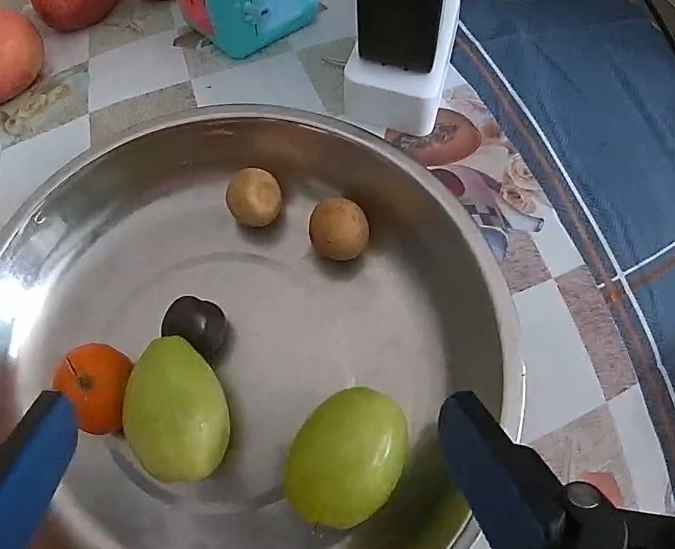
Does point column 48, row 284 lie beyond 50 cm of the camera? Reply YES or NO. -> NO
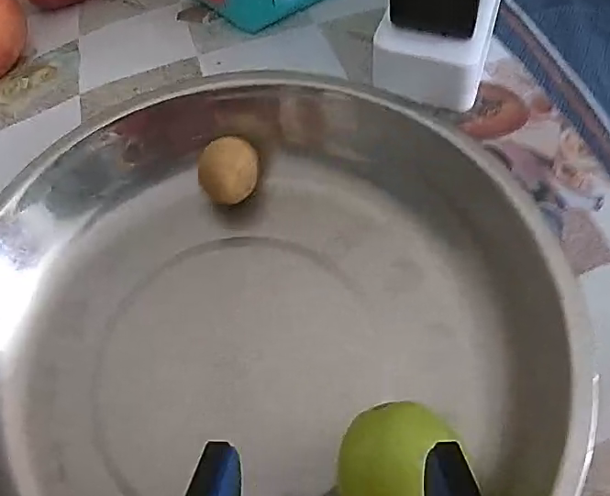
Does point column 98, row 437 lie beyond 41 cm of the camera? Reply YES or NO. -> NO
